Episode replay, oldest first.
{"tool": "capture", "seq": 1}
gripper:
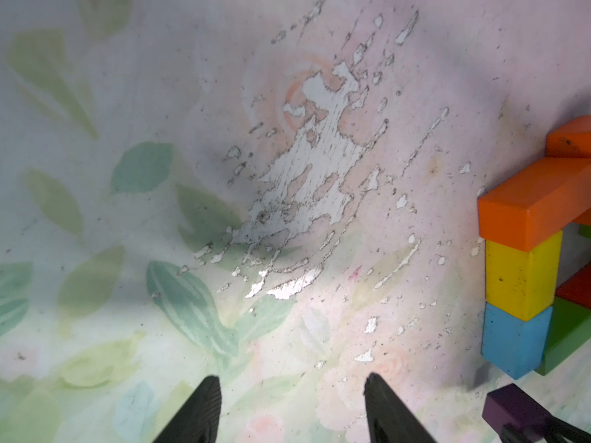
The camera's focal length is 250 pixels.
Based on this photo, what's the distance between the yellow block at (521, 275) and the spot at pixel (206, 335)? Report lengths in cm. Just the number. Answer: 19.6
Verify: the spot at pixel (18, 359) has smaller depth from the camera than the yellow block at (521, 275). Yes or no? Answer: Yes.
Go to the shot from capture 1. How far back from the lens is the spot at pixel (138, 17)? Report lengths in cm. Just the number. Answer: 8.5
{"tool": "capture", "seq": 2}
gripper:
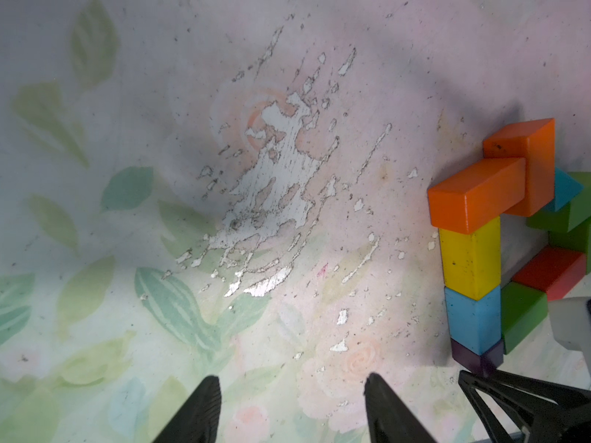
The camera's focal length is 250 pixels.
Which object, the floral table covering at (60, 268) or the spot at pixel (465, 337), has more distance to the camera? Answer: spot at pixel (465, 337)
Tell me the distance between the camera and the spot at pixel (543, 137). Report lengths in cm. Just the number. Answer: 17.3
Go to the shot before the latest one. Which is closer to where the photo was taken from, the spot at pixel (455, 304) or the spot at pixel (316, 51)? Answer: spot at pixel (316, 51)
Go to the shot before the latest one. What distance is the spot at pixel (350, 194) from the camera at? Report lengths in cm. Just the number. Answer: 12.9
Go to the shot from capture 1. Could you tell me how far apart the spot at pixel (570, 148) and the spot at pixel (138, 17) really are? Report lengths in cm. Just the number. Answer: 23.8
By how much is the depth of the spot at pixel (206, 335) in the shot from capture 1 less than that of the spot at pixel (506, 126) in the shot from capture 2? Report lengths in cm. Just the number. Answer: 7.3
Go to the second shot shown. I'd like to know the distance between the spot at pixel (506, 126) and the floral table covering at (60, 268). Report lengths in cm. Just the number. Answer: 29.6
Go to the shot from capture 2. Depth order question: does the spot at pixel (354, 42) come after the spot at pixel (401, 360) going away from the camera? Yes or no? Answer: No.
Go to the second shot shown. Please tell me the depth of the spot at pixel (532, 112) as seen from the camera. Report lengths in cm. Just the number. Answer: 20.7
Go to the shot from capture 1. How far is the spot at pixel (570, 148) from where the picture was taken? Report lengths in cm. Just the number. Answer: 15.9
